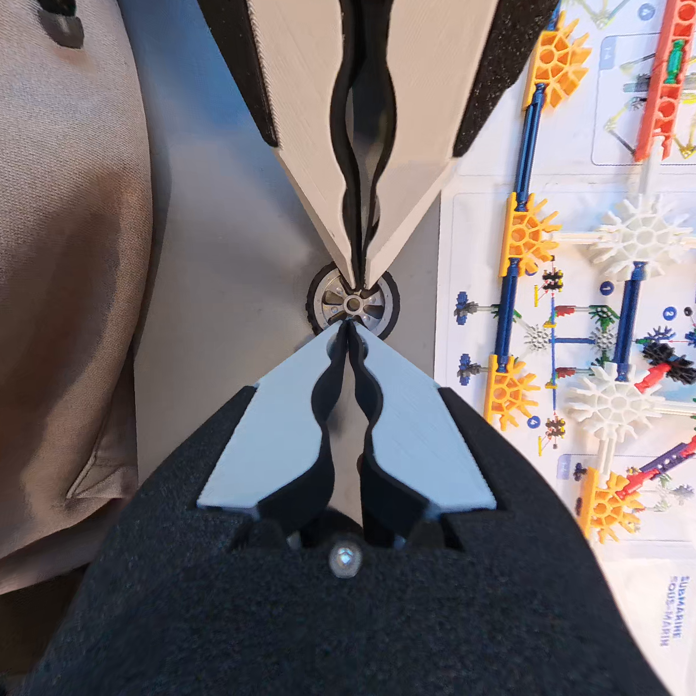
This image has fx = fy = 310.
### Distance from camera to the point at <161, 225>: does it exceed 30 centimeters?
No.

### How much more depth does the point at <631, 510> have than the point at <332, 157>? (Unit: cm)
With the point at <332, 157> set to zero depth, the point at <631, 510> sits at 5.7 centimeters.

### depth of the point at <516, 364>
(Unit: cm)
The range from the camera to the point at <516, 364> is 15.5 centimeters.

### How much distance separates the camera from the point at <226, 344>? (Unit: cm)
Measured from the camera, the point at <226, 344> is 16.1 centimeters away.

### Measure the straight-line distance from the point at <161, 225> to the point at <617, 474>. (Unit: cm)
The distance separating the point at <161, 225> and the point at <617, 474> is roughly 25.5 centimeters.

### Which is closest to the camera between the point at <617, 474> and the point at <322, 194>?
Of the two, the point at <617, 474> and the point at <322, 194>, the one nearest the camera is the point at <322, 194>.

